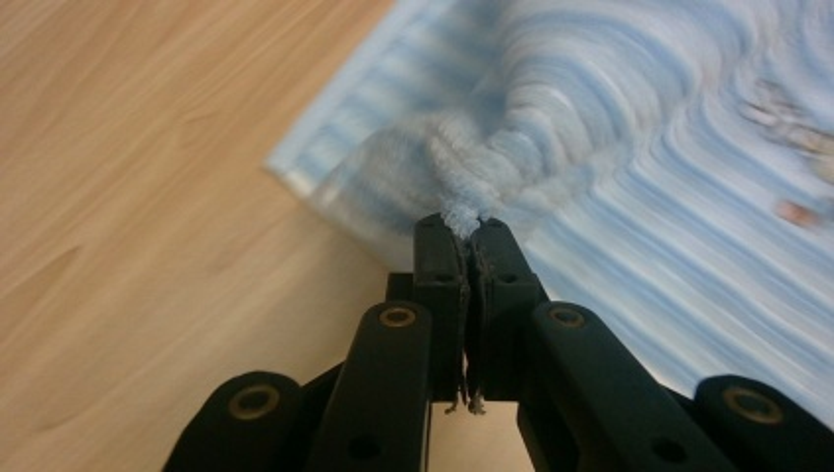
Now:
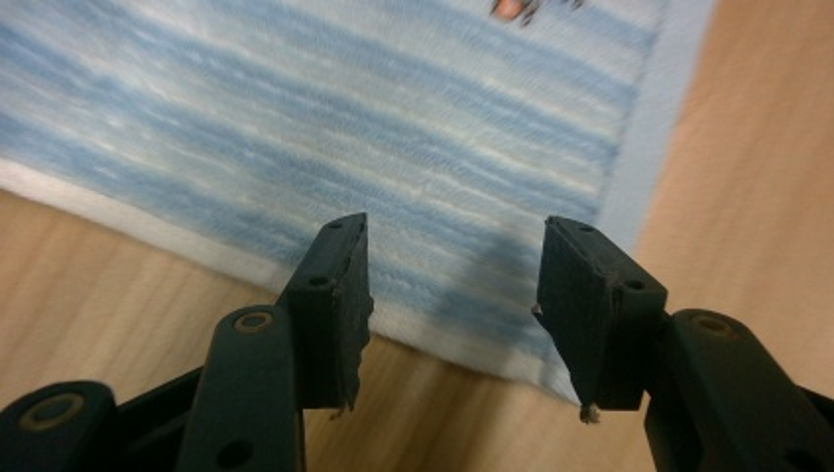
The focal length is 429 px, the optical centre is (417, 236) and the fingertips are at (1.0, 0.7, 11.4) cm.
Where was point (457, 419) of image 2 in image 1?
out of view
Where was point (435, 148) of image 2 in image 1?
[722, 290]
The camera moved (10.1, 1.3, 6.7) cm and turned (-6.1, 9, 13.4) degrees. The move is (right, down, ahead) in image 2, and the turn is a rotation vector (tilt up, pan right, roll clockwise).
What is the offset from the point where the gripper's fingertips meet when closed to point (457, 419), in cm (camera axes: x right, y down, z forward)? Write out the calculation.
In image 1: out of view, so can't triangulate
Depth ≈ 13.2 cm
Right of the camera = (x - centre x) * depth / focal length = (457 - 417) * 13.2 / 429 = 1.2 cm
Down from the camera = (y - centre y) * depth / focal length = (419 - 236) * 13.2 / 429 = 5.6 cm
Offset = (right, down, depth) - fingertips = (1.2, 5.6, 13.2) - (1.0, 0.7, 11.4) = (0.2, 4.9, 1.8) cm
Between the fingers? no
